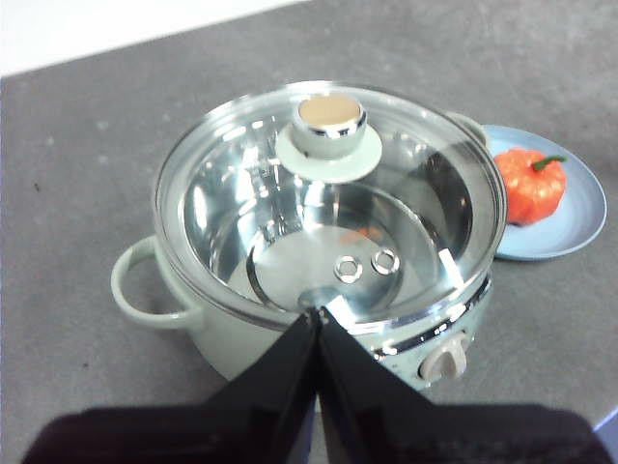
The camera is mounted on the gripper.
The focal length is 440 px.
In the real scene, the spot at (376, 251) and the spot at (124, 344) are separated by 9.4 in, point to point.
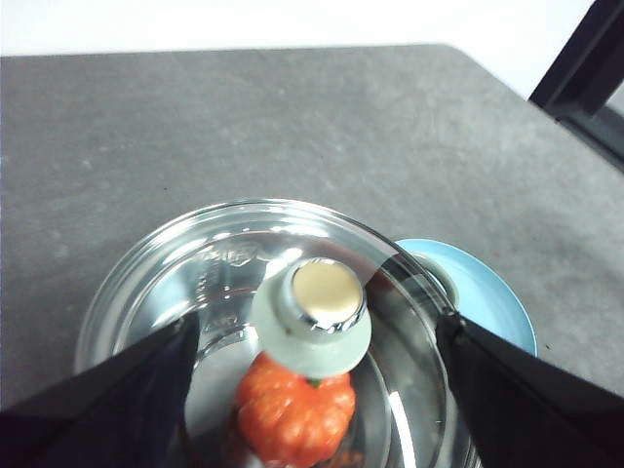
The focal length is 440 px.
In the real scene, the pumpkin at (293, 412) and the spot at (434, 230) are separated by 15.2 in, point to point.
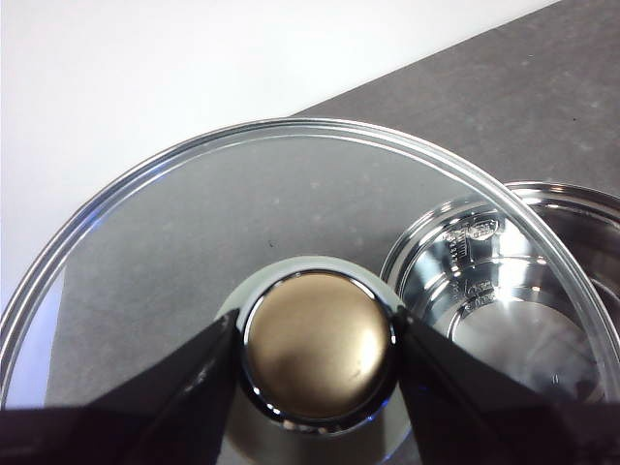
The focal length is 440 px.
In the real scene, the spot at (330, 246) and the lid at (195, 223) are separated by 9.8 in, point to point.
